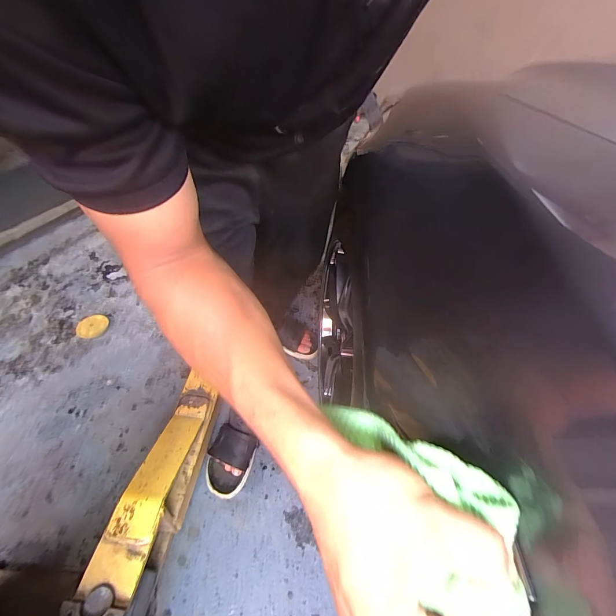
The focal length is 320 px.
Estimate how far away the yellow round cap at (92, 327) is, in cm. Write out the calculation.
Edges: (75, 331), (109, 322)
Real size ≈ 12.4 cm
Size in pixels = √((109 − 75)² + (331 − 322)²) = 35 px
Depth = focal length × real size / size in pixels = 320 × 12.4 / 35 = 113.4 cm
